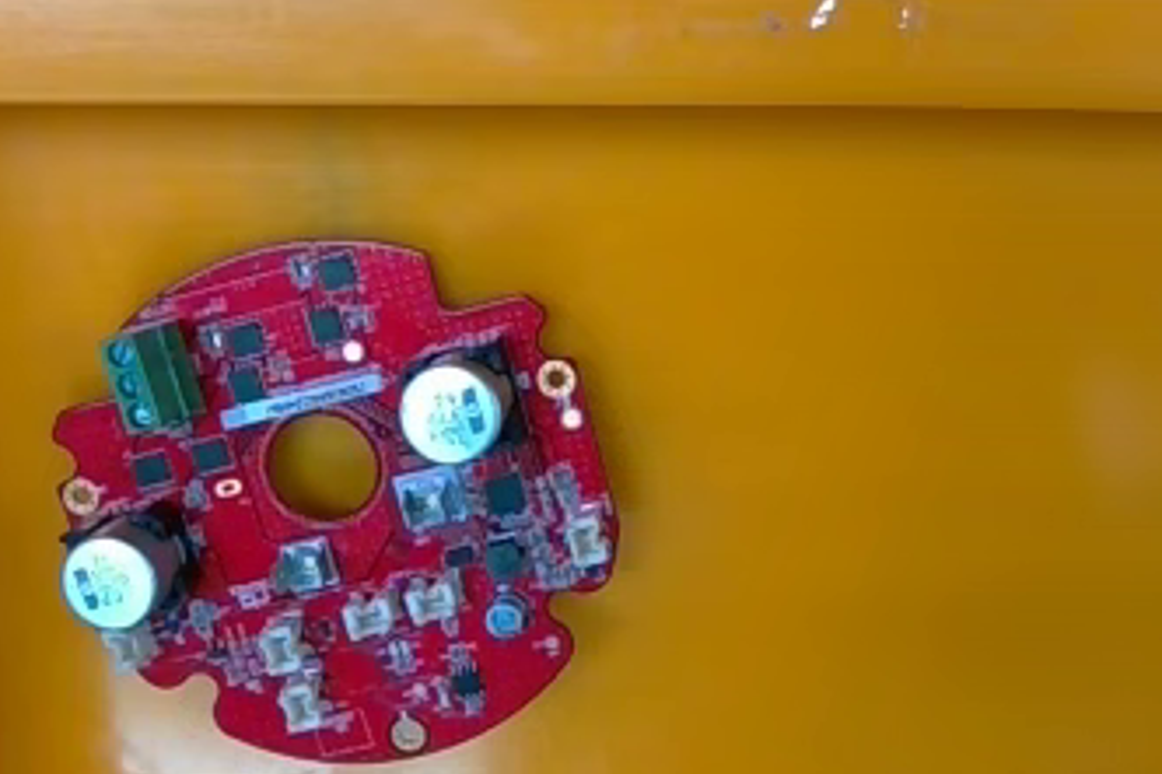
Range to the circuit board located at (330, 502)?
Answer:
23.4 centimeters
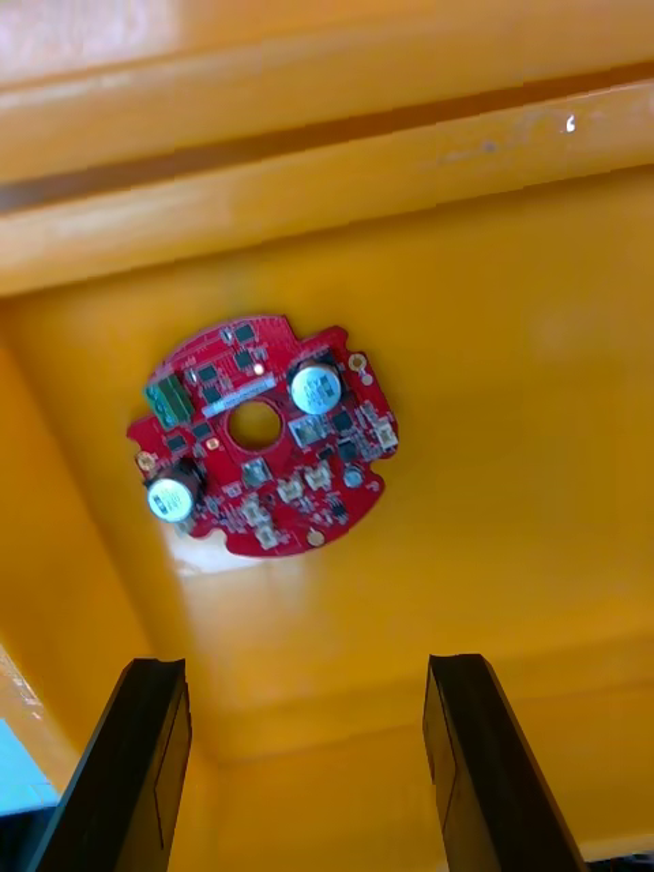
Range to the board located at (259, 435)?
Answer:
19.3 centimeters
